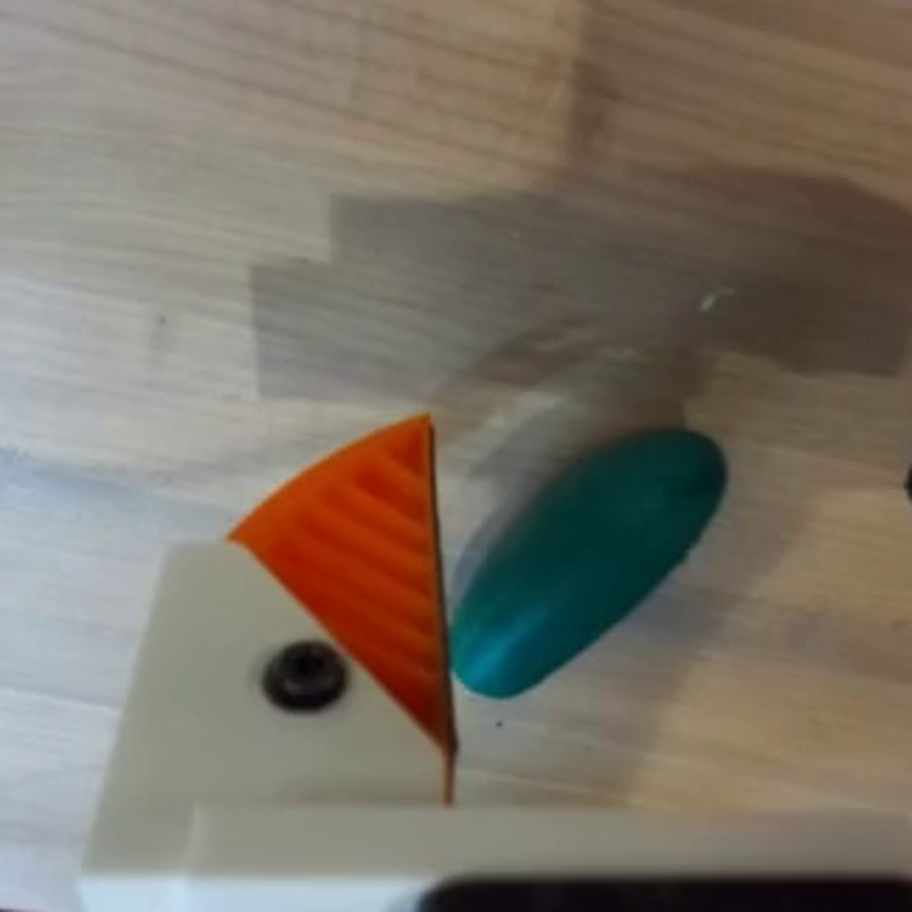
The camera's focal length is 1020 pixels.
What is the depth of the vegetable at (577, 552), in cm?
22.5
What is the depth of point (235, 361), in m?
0.221
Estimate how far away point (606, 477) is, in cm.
22.1
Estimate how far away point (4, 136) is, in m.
0.195
